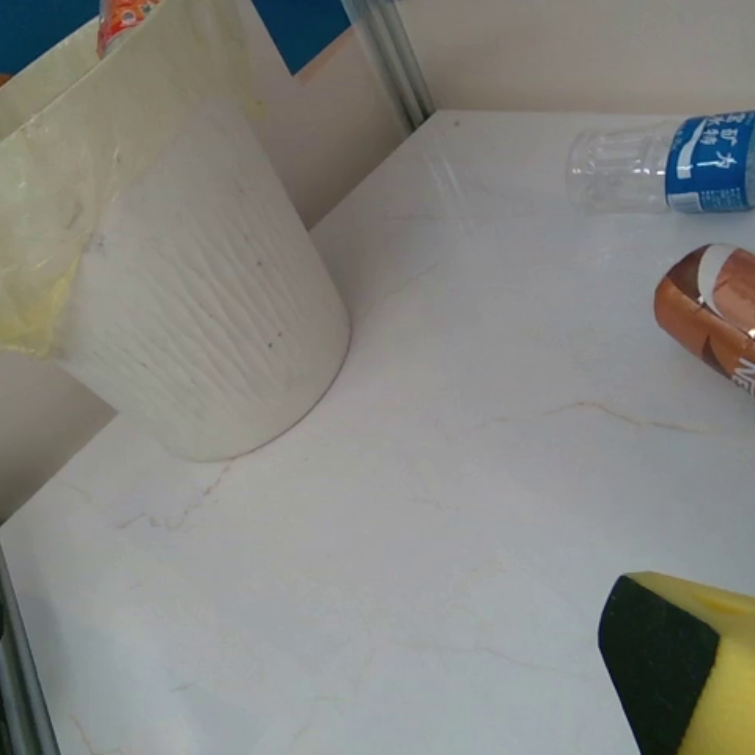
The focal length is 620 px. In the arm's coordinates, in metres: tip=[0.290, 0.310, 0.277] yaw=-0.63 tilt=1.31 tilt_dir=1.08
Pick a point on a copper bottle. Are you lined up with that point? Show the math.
Copper bottle: pixel (735, 323)
Where the gripper would land if it went straight down: below the picture
Gap right in the picture ≈ 0.148 m
Gap up in the picture ≈ 0.208 m
Picture right, in the arm's axes = (cos(yaw), sin(yaw)) = (cos(-0.63), sin(-0.63)) = (0.808, -0.589)
Picture up, in the arm's axes = (-sin(yaw), cos(yaw)) = (0.589, 0.808)
Move = gap right · picture right + gap up · picture up = 0.148 · (0.808, -0.589) + 0.208 · (0.589, 0.808) = (0.242, 0.081) m
New position = tip + move = (0.290, 0.310) + (0.242, 0.081) = (0.532, 0.391) m
Distance to move = √(0.242² + 0.081²) = 0.255 m
Lined up (within 0.02 m)? 0.255 ≥ 0.02, so no
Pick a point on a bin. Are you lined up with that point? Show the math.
Bin: pixel (183, 301)
Where the gripper would land if it went straight down: below the picture
Gap right in the picture ≈ -0.142 m
Gap up in the picture ≈ 0.288 m
Picture right, in the arm's axes = (cos(yaw), sin(yaw)) = (cos(-0.63), sin(-0.63)) = (0.808, -0.589)
Picture up, in the arm's axes = (-sin(yaw), cos(yaw)) = (0.589, 0.808)
Move = gap right · picture right + gap up · picture up = -0.142 · (0.808, -0.589) + 0.288 · (0.589, 0.808) = (0.055, 0.316) m
New position = tip + move = (0.290, 0.310) + (0.055, 0.316) = (0.345, 0.626) m
Distance to move = √(0.055² + 0.316²) = 0.321 m
Lined up (within 0.02 m)? 0.321 ≥ 0.02, so no
